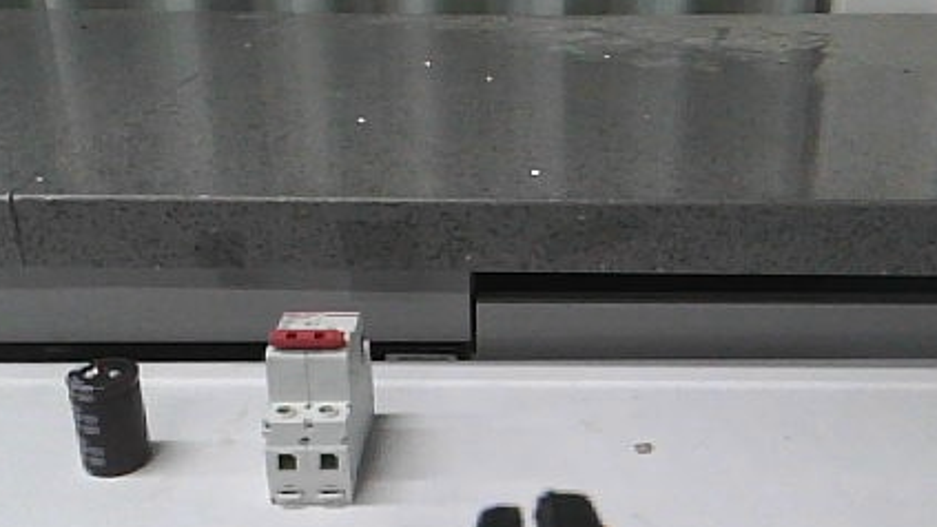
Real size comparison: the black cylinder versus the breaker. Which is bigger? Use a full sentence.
Size-wise, of the black cylinder and the breaker, the bigger one is the breaker.
